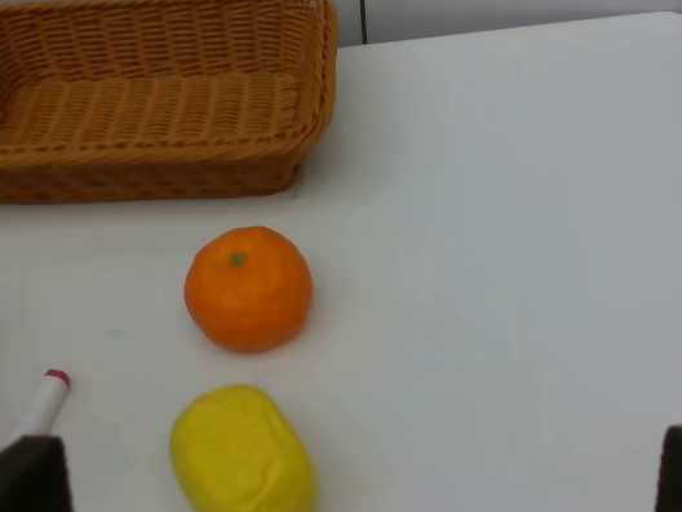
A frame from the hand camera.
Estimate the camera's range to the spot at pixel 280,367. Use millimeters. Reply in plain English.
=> The depth is 443 mm.
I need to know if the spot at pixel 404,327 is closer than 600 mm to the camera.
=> yes
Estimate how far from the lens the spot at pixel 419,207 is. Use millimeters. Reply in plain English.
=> The depth is 528 mm.
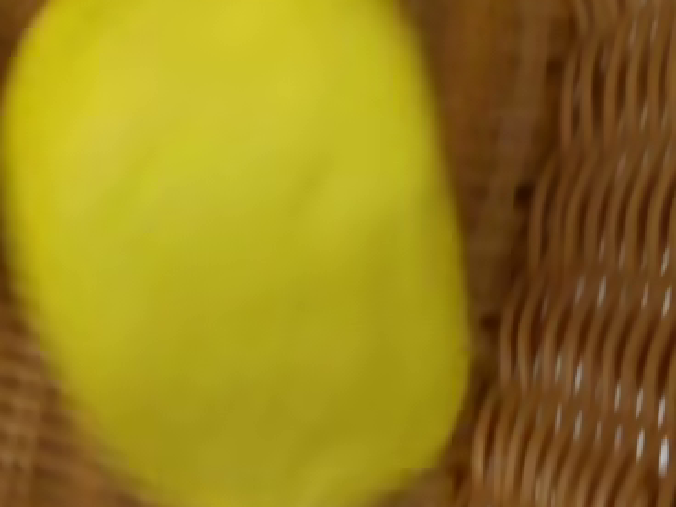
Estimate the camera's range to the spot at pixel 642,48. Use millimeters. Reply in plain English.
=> The depth is 214 mm.
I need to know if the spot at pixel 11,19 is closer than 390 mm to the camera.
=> yes
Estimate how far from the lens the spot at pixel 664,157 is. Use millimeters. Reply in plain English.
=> The depth is 206 mm.
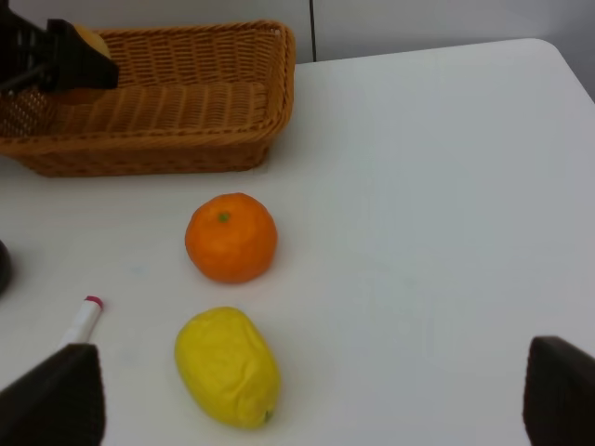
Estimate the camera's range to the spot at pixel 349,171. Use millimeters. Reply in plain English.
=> The depth is 533 mm.
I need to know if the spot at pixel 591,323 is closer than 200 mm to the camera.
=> no
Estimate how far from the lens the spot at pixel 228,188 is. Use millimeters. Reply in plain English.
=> The depth is 532 mm.
